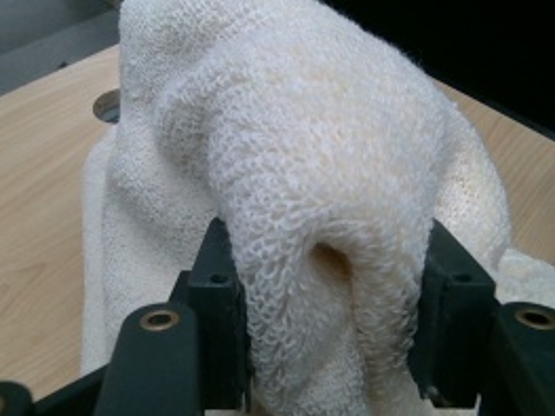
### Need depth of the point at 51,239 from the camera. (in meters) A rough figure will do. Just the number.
0.32

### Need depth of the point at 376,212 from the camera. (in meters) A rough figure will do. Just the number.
0.08

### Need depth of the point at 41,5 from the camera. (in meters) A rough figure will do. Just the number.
1.64

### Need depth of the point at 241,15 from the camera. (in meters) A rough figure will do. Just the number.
0.10

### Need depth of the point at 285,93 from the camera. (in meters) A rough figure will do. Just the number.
0.08

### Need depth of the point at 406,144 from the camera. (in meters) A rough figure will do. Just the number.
0.09

